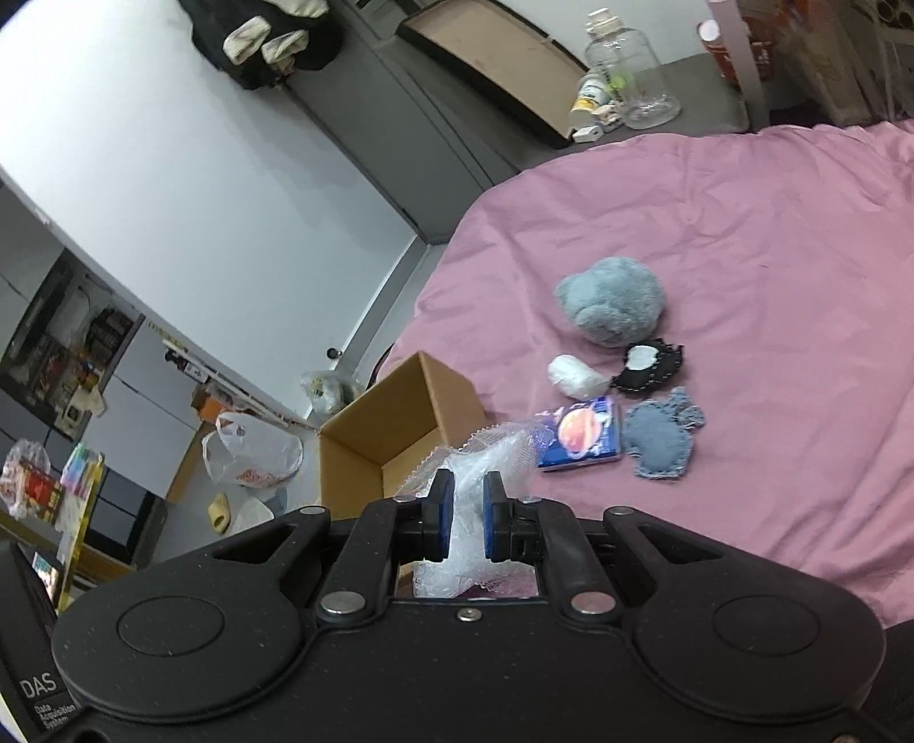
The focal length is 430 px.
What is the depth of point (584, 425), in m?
0.325
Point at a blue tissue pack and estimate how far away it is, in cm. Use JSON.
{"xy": [585, 429], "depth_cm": 32.3}
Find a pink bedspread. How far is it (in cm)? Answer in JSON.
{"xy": [776, 238], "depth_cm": 30.7}
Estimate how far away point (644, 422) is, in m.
0.288
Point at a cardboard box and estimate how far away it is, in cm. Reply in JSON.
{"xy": [372, 444], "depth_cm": 44.7}
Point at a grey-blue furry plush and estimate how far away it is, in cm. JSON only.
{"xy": [617, 300], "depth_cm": 32.5}
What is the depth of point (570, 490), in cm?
32.4
